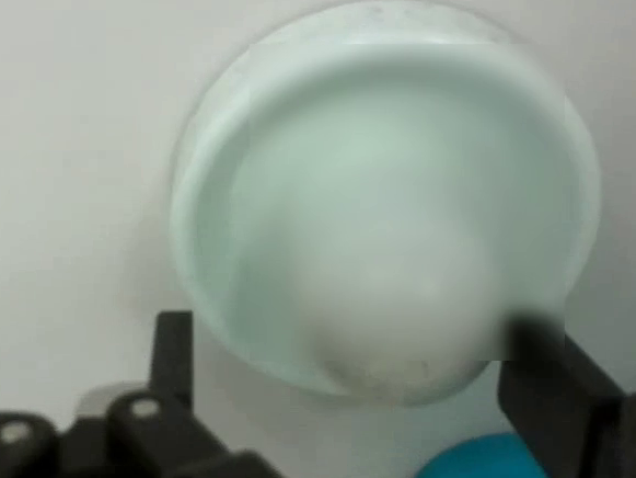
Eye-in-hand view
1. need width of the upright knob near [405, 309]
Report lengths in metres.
Roughly 0.108 m.
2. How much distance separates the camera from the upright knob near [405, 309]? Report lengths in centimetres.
Depth: 15.9 cm.
